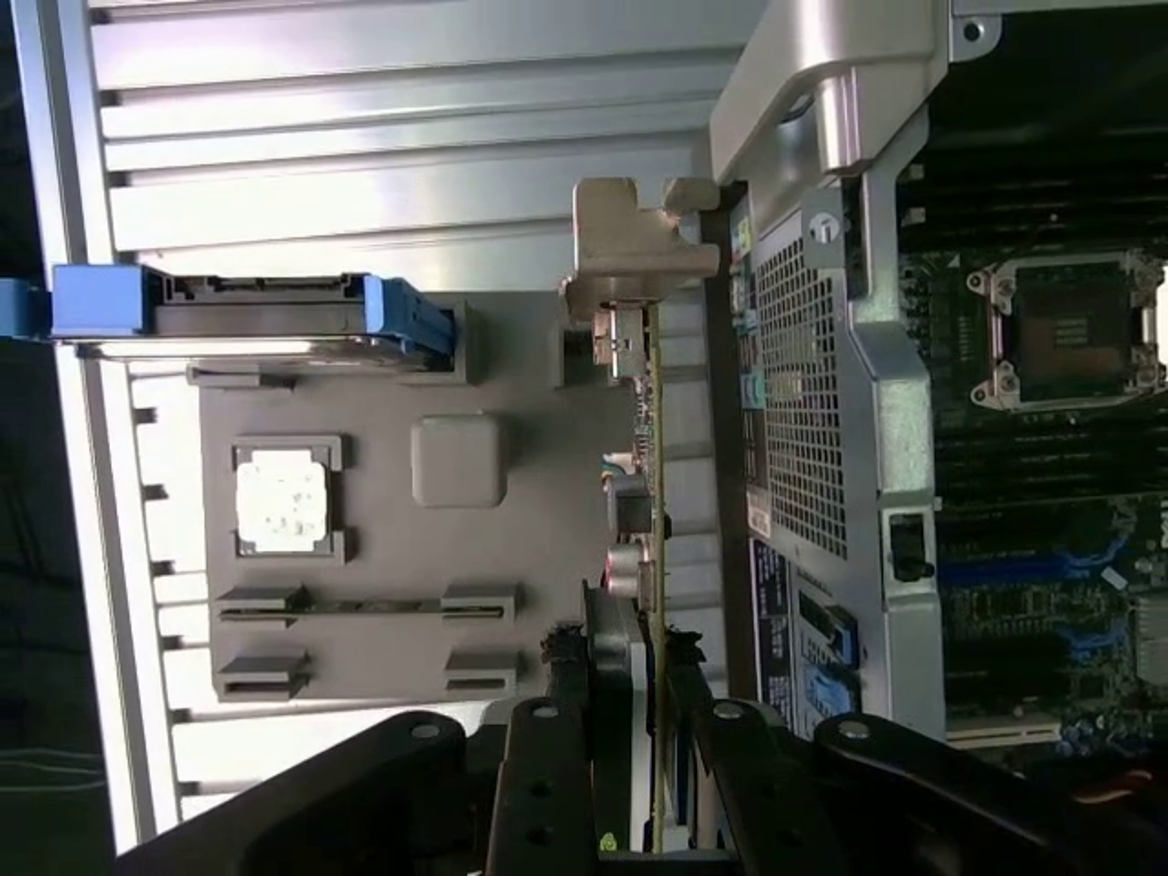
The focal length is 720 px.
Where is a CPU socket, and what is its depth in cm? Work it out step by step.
Position in the image: (1072, 318)
Endpoints: (989, 337), (1153, 326)
Apparent size = √((1153 - 989)² + (337 - 326)²) = 164 px
True size ≈ 8.1 cm
Distance = focal length × true size / apparent size = 720 × 8.1 / 164 = 35.6 cm
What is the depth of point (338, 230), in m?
0.365
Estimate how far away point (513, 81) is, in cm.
36.0
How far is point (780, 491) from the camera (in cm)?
30.5
